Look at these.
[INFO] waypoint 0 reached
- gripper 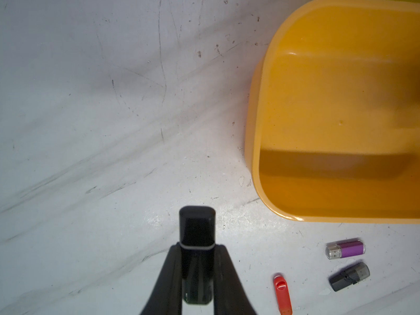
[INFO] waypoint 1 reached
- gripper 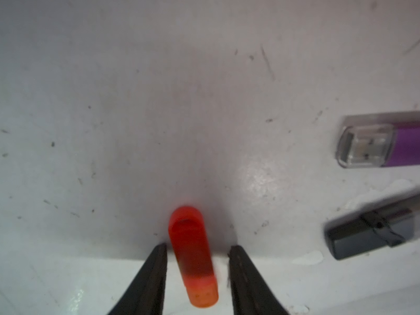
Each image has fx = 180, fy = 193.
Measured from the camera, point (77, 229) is 0.086m away.
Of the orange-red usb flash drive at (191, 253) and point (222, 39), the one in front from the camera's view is point (222, 39).
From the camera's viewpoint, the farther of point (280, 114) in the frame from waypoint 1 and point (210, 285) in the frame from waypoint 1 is point (210, 285) in the frame from waypoint 1.
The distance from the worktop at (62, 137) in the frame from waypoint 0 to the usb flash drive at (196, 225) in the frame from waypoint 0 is 0.199m.
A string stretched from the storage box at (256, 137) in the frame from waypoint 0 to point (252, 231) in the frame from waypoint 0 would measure 0.143m.
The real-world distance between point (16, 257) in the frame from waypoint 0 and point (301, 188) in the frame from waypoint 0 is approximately 0.363m.
